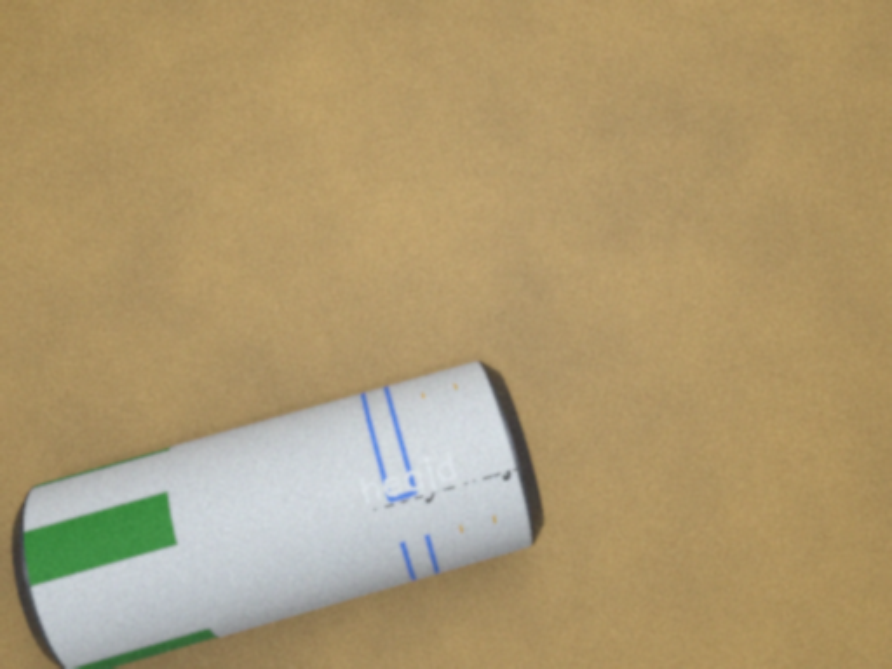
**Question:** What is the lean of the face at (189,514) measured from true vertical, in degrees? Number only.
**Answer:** 75

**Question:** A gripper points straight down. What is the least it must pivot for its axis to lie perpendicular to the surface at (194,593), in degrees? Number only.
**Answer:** 28

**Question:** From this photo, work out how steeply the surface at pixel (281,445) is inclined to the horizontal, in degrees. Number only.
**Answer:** 43

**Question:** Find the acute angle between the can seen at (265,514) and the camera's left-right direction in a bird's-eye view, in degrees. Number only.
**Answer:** 16

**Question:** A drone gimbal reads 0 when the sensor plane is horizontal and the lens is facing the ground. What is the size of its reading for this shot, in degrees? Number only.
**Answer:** 7

